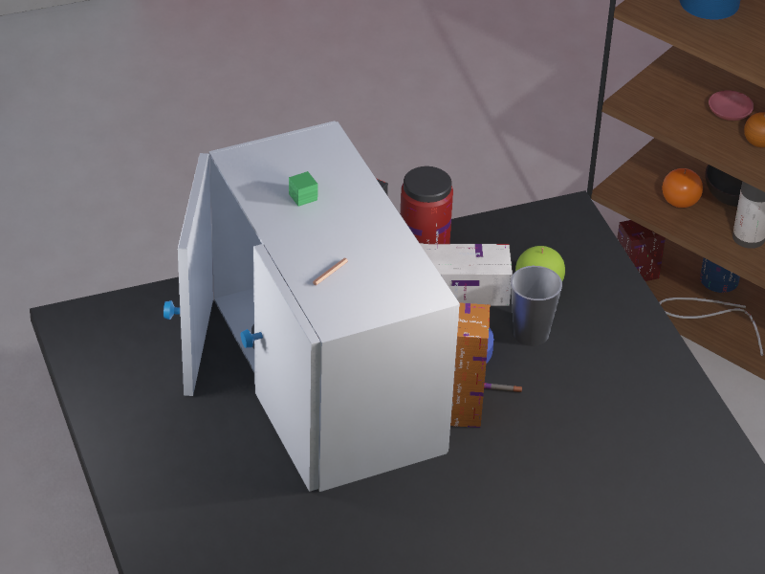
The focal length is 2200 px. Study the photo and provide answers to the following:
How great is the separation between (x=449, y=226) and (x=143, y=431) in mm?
622

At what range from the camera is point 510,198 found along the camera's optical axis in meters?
4.863

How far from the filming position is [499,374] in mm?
3360

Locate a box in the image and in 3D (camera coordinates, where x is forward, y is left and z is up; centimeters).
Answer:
[469, 364], at (318.8, -12.7, -11.3)

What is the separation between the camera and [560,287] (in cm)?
335.1

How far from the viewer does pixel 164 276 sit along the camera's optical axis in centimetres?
463.8

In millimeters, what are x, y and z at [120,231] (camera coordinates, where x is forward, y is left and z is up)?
(4743, 564, 121)

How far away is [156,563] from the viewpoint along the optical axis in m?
3.061

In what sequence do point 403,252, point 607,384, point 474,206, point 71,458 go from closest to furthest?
point 403,252 < point 607,384 < point 71,458 < point 474,206

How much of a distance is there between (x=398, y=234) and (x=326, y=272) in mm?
136

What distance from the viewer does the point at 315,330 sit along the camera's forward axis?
2987 mm

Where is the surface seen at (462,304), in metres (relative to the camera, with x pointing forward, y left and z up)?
(3.200, -0.116, -0.026)

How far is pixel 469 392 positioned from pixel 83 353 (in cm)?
60.5

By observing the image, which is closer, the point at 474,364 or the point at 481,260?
the point at 474,364

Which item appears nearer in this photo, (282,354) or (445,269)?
(282,354)

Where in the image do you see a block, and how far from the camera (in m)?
(303, 188), 3.161 m

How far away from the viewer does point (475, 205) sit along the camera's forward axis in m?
4.843

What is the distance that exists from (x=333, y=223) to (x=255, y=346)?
23.0cm

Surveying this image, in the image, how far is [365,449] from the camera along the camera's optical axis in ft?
10.338
